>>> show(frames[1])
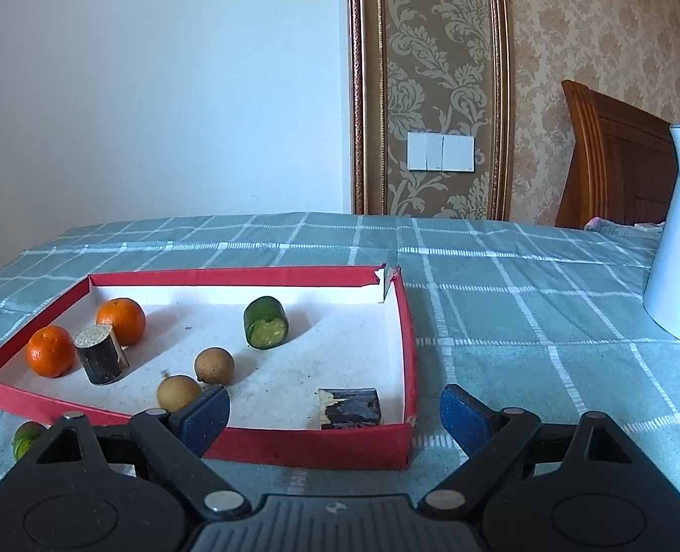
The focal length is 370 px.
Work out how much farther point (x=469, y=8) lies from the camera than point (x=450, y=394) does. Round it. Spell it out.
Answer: Sixty centimetres
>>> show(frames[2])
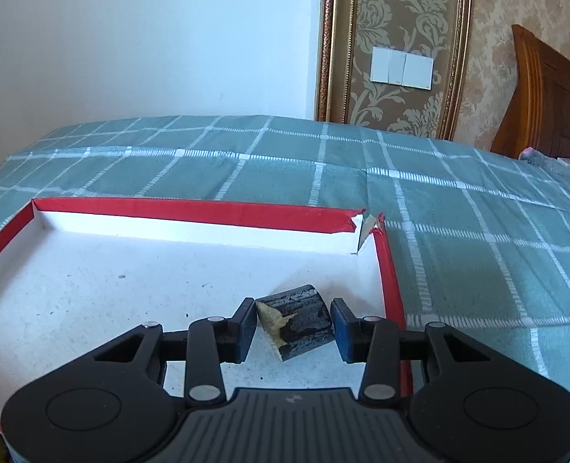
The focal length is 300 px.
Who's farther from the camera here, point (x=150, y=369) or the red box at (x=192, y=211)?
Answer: The red box at (x=192, y=211)
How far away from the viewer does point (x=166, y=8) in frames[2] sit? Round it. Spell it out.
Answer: Fifty-four centimetres
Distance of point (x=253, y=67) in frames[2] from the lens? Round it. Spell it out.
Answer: Sixty-seven centimetres
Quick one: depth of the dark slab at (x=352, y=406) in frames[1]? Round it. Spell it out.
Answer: Eighteen centimetres
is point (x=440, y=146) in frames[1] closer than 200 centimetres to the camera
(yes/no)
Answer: Yes
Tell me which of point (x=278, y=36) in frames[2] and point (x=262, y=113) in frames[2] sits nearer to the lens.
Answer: Point (x=278, y=36) in frames[2]
